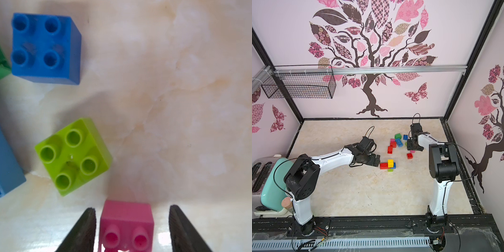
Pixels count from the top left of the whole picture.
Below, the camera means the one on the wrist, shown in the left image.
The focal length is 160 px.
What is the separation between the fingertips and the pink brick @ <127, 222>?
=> 0.5cm.
